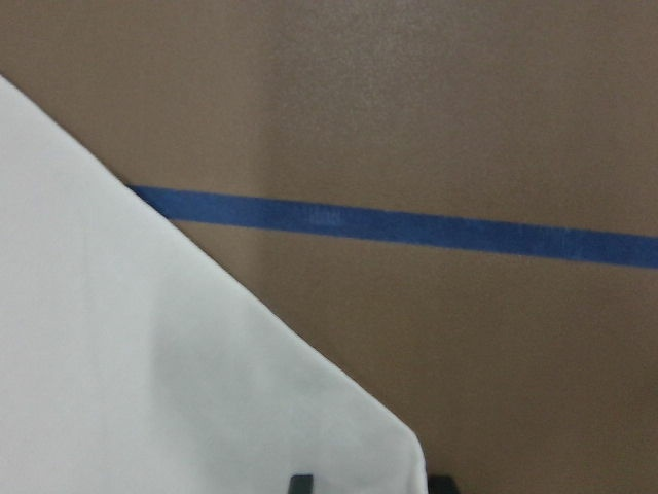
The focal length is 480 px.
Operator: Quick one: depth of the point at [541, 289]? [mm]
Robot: 150 millimeters
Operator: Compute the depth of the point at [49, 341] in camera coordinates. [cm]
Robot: 15.3 centimeters
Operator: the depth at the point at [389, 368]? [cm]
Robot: 15.0 centimeters
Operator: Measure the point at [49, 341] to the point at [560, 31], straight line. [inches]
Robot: 7.6 inches
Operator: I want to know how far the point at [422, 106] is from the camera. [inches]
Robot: 6.0 inches
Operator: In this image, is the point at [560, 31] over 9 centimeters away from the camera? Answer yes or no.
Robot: yes
